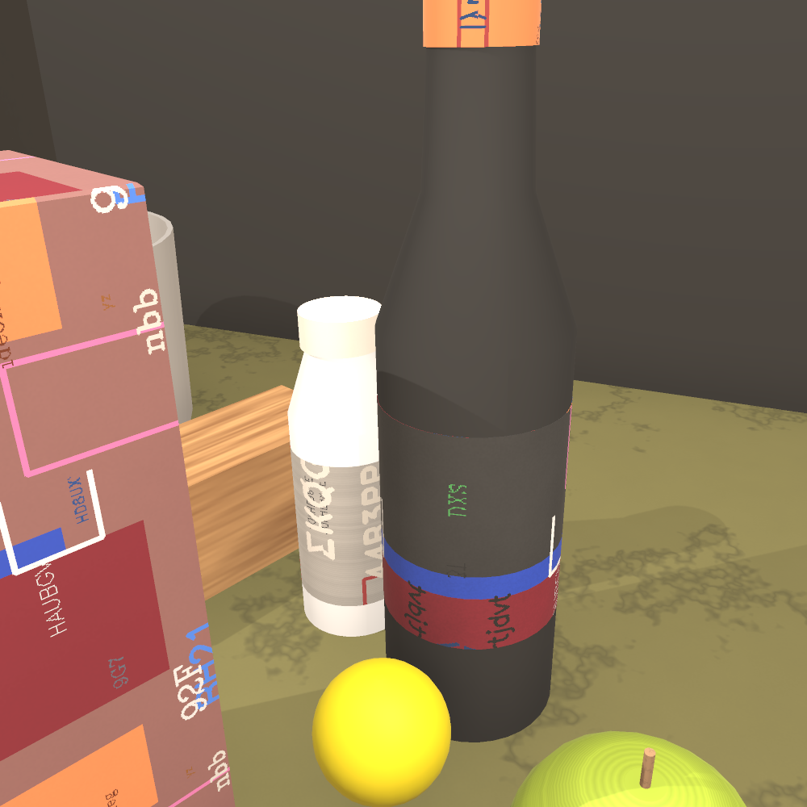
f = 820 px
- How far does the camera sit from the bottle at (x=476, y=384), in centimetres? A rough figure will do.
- Approximately 22 cm.
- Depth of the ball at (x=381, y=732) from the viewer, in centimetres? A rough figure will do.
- It's about 23 cm away.
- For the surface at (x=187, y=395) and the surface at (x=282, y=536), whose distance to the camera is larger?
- The surface at (x=187, y=395), I'd say.
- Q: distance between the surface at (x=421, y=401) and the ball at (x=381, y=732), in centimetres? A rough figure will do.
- Looks like 9 cm.
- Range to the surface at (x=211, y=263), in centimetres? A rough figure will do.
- 64 cm, roughly.
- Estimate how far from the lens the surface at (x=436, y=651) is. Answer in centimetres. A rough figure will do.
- Roughly 26 cm.
